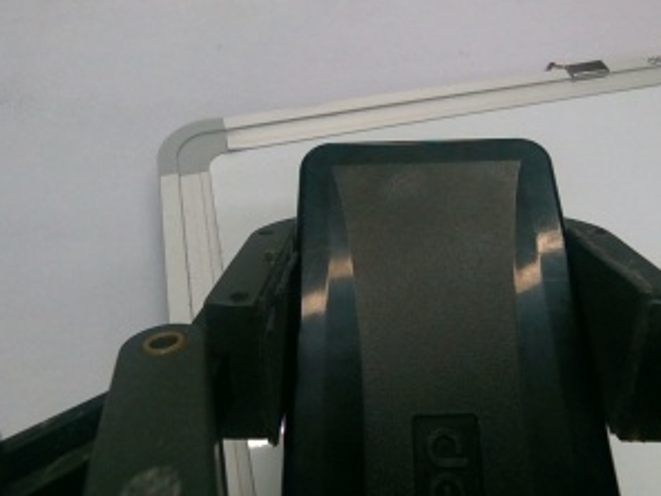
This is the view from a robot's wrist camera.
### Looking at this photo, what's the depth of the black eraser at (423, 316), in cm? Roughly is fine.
7

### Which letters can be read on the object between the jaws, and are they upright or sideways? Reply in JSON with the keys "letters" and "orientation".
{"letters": "de", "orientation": "sideways"}

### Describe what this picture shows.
A dark gripper holds a black object with rounded corners in front of a whiteboard with a light frame and a grey corner piece.

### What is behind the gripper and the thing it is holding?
A framed whiteboard and a pale surface

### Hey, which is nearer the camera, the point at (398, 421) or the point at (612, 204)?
point at (398, 421)

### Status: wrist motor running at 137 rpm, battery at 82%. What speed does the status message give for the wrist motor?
137 rpm

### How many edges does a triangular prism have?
A triangular prism has nine edges.

